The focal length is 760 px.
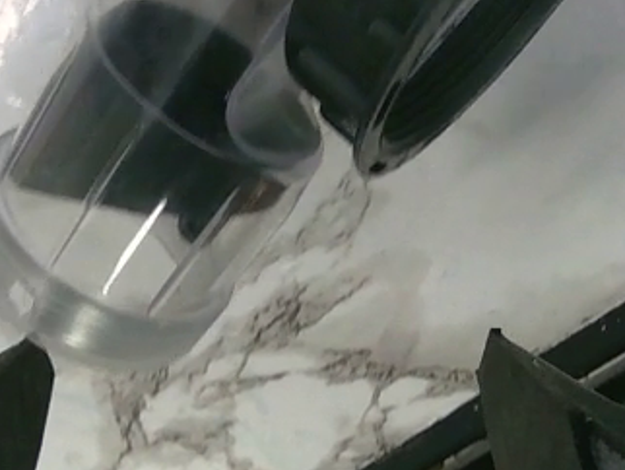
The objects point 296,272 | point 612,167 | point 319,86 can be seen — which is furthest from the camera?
point 296,272

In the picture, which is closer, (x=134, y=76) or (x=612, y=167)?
(x=134, y=76)

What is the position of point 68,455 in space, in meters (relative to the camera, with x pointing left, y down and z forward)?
(0.084, 0.076, 0.257)

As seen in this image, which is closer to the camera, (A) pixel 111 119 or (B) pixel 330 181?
(A) pixel 111 119

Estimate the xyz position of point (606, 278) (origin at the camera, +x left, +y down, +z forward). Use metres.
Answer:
(-0.076, 0.011, 0.198)

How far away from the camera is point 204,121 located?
124 millimetres

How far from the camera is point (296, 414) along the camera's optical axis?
0.780 ft

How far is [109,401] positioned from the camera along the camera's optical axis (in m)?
0.24

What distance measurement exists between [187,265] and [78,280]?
19 millimetres

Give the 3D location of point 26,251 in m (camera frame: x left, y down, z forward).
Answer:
(0.051, 0.003, 0.134)

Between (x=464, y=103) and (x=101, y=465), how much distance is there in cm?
18.4

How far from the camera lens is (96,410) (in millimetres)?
242

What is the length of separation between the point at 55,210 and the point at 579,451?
0.301 feet

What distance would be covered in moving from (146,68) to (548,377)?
0.266 feet

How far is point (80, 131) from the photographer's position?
12.7cm

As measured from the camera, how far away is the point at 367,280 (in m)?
0.20

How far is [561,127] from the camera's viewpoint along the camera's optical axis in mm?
172

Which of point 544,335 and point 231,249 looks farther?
point 544,335

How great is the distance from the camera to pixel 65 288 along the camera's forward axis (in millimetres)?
135

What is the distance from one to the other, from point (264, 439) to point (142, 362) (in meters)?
0.11

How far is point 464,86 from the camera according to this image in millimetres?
145

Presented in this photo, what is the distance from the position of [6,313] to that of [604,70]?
13.1 cm

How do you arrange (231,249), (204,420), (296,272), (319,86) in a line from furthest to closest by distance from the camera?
(204,420) > (296,272) > (231,249) > (319,86)
